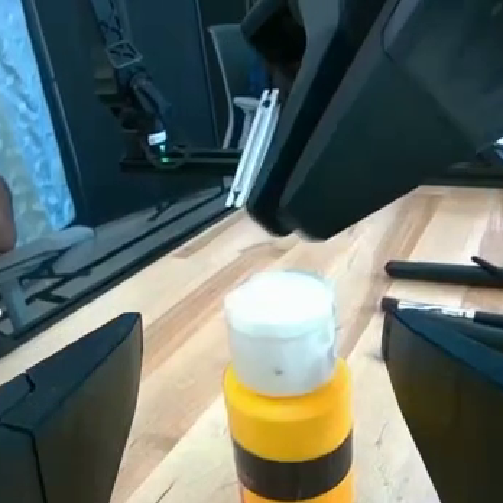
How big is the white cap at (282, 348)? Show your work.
Actual span: about 3.0 cm
Edge pixels: (276, 273), (287, 395)
Span in pixels = sqrt((287 - 276)^2 + (395 - 273)^2) = 122 px
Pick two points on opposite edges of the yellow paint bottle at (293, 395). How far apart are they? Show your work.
Actual span: about 3.0 cm
Edge pixels: (226, 397), (350, 395)
Span in pixels = sqrt((350 - 226)^2 + (397 - 395)^2) = 124 px
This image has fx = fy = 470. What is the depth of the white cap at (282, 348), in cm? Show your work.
Depth = focal length * actual span / span in pixels = 470 * 3.0 / 122 = 11.6 cm
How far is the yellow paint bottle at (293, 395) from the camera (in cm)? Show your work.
Depth = focal length * actual span / span in pixels = 470 * 3.0 / 124 = 11.4 cm
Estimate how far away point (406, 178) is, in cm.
9.1
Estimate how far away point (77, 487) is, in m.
0.071
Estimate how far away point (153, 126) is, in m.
0.693
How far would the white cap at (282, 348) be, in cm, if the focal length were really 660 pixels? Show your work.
Depth = focal length * actual span / span in pixels = 660 * 3.0 / 122 = 16.2 cm
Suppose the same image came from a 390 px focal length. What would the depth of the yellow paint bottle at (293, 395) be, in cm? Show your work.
Depth = focal length * actual span / span in pixels = 390 * 3.0 / 124 = 9.4 cm
